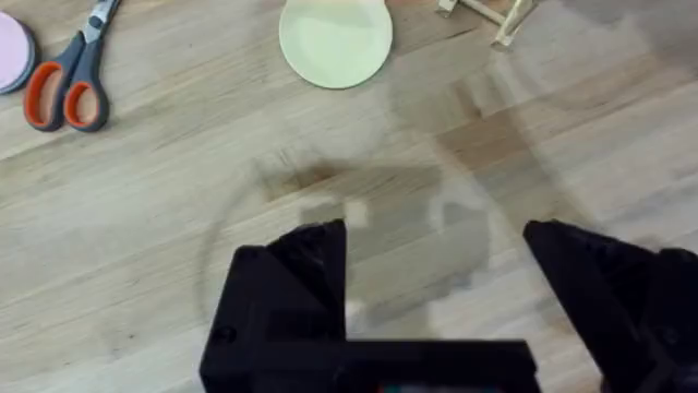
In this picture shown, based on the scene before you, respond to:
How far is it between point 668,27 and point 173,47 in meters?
0.52

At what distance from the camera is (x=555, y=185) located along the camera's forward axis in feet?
1.35

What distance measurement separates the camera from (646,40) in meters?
0.42

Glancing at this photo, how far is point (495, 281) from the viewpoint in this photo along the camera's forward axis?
1.342 ft

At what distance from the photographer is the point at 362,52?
15.96 inches

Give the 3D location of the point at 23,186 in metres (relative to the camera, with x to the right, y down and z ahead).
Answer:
(-0.324, -0.014, 0.399)

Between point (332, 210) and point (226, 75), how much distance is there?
0.574ft

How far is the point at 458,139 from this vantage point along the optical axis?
411 mm

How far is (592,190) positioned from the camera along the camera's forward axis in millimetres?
413

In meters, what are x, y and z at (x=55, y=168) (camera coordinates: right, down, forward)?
(-0.293, -0.032, 0.400)

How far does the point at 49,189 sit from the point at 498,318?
0.47 meters

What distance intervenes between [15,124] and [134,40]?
0.15 m

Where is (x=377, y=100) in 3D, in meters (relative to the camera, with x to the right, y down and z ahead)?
(0.033, -0.103, 0.410)

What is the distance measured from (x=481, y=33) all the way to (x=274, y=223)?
0.956ft

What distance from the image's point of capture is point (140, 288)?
0.40m

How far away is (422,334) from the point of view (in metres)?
0.41

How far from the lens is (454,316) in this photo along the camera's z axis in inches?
16.03

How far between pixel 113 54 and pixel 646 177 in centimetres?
56.4
